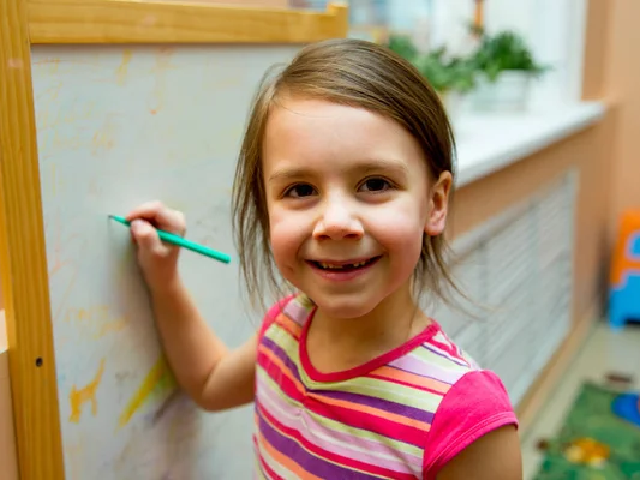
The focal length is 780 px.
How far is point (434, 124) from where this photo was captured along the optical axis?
741mm

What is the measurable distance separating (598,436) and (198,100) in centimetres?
161

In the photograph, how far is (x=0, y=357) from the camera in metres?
0.66

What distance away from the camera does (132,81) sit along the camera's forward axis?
772mm

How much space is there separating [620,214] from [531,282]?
1.09 m

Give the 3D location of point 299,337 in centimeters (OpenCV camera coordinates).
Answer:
(-2, 10, 83)

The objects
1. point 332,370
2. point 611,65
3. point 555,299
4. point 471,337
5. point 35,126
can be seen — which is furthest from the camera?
point 611,65

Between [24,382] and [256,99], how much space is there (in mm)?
352

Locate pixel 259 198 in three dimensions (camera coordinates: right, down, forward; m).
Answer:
(-0.06, -0.04, 0.81)

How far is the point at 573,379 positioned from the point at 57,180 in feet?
6.64

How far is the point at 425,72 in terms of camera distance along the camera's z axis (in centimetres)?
184

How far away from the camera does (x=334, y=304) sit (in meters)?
0.70

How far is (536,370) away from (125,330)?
1.58 meters

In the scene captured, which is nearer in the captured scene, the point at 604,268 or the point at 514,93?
the point at 514,93

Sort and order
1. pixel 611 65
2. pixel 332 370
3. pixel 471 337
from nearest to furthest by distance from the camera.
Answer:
pixel 332 370
pixel 471 337
pixel 611 65

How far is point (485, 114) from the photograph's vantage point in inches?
95.7

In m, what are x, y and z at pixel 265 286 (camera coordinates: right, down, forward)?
(-0.07, 0.06, 1.00)

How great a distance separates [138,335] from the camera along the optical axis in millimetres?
833

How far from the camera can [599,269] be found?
292 cm

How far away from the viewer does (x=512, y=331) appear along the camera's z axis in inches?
75.5

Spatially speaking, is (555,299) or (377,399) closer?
(377,399)

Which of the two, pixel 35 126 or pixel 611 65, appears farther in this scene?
pixel 611 65

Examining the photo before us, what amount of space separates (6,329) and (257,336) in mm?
296
